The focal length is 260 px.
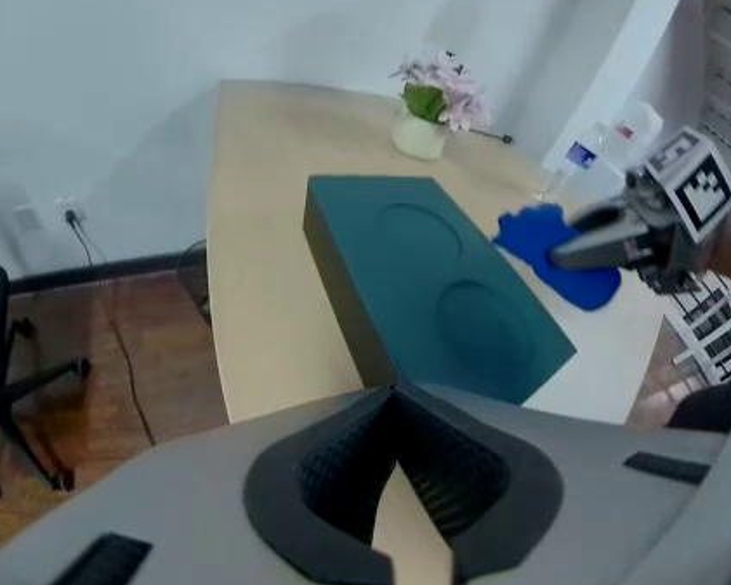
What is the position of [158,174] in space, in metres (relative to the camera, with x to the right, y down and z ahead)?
(-0.645, -0.339, 0.646)

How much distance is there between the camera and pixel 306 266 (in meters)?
0.243

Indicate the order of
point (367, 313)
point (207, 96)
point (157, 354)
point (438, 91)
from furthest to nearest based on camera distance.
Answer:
point (157, 354) → point (207, 96) → point (438, 91) → point (367, 313)

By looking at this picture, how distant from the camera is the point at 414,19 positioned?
529 millimetres

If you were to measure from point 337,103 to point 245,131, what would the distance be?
318mm

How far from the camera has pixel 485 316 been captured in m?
0.172

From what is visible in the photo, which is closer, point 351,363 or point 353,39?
point 351,363

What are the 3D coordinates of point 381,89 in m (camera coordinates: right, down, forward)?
(0.041, -0.663, 0.702)

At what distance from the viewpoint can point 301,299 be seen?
220mm

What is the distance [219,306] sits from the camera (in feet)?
0.641

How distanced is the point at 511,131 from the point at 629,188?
4.084 feet

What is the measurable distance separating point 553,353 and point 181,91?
0.914 m

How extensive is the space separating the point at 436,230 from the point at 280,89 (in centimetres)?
64.0

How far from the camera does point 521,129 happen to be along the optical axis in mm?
1019

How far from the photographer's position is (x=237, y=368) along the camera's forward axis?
0.173m

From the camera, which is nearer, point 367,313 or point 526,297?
point 367,313

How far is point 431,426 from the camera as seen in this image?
8.1 cm

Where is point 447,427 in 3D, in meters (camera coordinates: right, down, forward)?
(0.024, 0.041, 0.074)

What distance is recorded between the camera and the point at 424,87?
0.364 m

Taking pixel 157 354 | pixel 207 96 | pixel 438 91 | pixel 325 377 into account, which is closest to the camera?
pixel 325 377

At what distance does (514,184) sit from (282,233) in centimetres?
56.3

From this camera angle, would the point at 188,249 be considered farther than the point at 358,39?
Yes

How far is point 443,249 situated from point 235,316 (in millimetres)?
174
